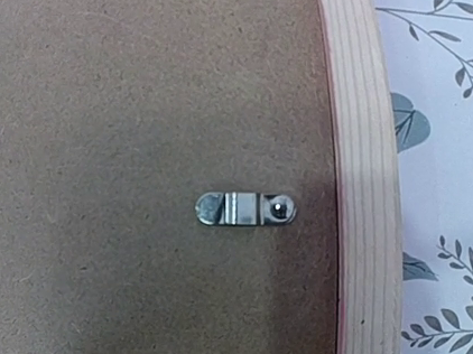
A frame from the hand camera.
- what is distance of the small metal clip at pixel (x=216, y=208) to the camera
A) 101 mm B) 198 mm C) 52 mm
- A
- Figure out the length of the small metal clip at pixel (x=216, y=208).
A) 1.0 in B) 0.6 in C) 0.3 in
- A
